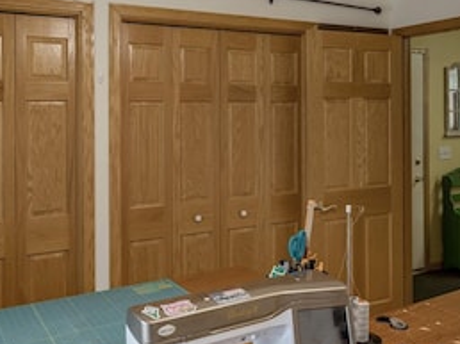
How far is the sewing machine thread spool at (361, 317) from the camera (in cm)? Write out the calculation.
Endpoints: (359, 297), (359, 343)
True size ≈ 12.9 cm
Size in the image = 343 − 297 = 46 px
Focal length ≈ 540 px
Depth = focal length × true size / size in the image = 540 × 12.9 / 46 = 151.4 cm
